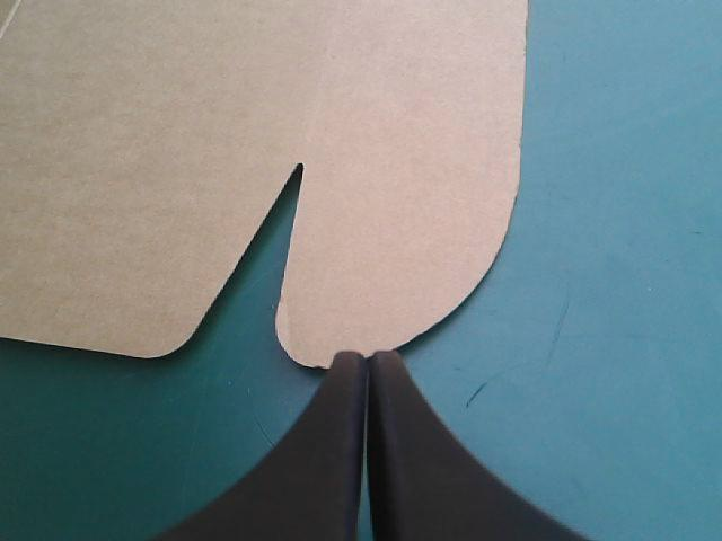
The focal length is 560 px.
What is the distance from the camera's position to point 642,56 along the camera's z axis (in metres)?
0.266

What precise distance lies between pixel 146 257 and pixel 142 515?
4.02 inches

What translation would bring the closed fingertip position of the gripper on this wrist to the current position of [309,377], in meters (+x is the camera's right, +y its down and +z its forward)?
(-0.021, 0.020, 0.097)

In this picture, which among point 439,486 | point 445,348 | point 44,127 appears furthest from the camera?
point 44,127

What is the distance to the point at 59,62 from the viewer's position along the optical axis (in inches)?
11.61

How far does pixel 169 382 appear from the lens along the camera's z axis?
22.3 cm

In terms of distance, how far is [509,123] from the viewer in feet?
0.843

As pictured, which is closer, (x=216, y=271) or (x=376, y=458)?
(x=376, y=458)

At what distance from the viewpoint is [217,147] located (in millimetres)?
265

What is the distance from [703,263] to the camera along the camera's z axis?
0.730 ft

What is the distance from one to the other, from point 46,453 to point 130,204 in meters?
0.108

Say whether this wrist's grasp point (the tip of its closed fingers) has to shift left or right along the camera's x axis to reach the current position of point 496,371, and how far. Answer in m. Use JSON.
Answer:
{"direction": "right", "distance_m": 0.051}

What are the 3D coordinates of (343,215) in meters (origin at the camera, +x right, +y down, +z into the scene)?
(-0.007, -0.013, 0.245)

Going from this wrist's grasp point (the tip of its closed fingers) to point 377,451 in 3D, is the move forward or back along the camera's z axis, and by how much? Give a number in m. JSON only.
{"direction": "back", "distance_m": 0.028}

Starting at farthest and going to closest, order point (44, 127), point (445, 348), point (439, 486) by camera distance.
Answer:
point (44, 127), point (445, 348), point (439, 486)

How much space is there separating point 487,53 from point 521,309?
0.428 feet

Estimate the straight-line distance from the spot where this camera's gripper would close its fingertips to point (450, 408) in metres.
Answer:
0.097

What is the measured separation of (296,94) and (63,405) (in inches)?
6.69

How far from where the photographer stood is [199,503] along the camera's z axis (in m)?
0.204

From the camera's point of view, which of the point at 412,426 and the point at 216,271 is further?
the point at 216,271

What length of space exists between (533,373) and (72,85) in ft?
0.855

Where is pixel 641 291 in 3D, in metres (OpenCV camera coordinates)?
(0.110, 0.018, 0.220)

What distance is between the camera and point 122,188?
0.260 meters

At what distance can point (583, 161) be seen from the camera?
24.6cm

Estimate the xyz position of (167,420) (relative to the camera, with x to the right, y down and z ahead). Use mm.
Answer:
(-74, 68, 217)

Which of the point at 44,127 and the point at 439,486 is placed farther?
the point at 44,127

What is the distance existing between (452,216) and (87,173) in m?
0.172
